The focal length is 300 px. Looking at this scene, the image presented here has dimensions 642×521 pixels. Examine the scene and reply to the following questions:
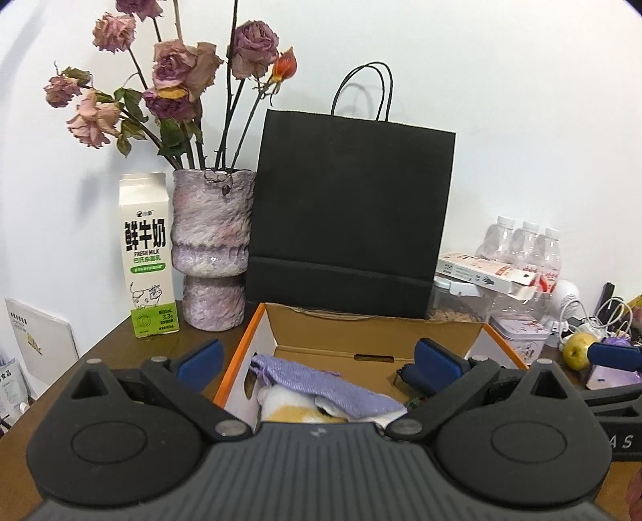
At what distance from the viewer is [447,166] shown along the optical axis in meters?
0.34

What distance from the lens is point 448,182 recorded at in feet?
1.14

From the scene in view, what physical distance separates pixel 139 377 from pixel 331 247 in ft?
1.07

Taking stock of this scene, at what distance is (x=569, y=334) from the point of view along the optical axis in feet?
1.51

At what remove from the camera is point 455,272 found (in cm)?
40.7

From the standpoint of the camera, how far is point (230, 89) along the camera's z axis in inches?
11.53

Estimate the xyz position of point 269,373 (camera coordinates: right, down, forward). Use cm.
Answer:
(-5.0, 10.6, 28.2)

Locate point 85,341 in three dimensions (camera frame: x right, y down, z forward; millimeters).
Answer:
(-633, 202, 607)

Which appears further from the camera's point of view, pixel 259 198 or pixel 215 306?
pixel 215 306

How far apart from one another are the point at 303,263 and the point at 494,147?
0.40 metres

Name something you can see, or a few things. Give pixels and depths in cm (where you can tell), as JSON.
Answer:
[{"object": "yellow apple", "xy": [578, 351]}, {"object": "milk carton", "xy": [147, 257], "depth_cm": 36.0}, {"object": "purple knitted pouch", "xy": [321, 387], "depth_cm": 27.0}, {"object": "black paper bag", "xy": [349, 209], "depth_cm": 37.7}, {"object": "open cardboard box", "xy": [361, 325], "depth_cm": 40.0}]

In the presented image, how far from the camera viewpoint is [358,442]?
54 mm

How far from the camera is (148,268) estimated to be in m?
0.36

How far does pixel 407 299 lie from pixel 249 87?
0.43m

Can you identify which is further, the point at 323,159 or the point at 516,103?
the point at 516,103

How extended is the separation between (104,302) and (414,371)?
0.66 m

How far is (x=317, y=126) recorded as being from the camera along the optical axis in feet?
1.17
